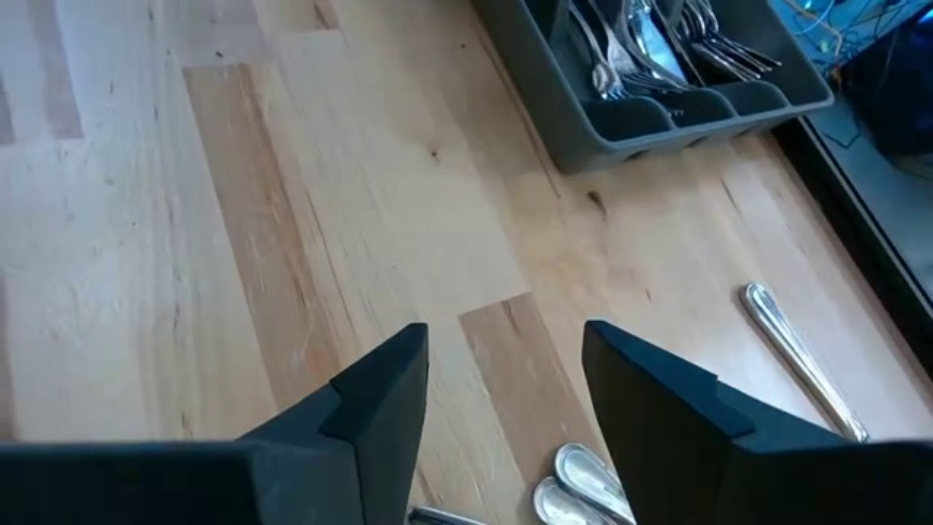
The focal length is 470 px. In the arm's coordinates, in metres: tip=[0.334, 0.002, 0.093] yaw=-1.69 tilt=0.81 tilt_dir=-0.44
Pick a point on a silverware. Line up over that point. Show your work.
Silverware: pixel (760, 304)
Spot straight below the gripper: (410, 400)
Gap right in the image ≈ 0.223 m
Gap up in the image ≈ 0.068 m
Image right, in the arm's axes = (cos(yaw), sin(yaw)) = (cos(-1.69), sin(-1.69)) = (-0.119, -0.993)
Image up, in the arm's axes = (-sin(yaw), cos(yaw)) = (0.993, -0.119)
Move = gap right × image right + gap up × image up = 0.223 × (-0.119, -0.993) + 0.068 × (0.993, -0.119) = (0.041, -0.230) m
Goal = tip + move = (0.334, 0.002) + (0.041, -0.230) = (0.375, -0.228) m
Distance to move = √(0.041² + (-0.230)²) = 0.234 m
Lined up before the move (within 0.02 m)? 0.234 ≥ 0.02, so no
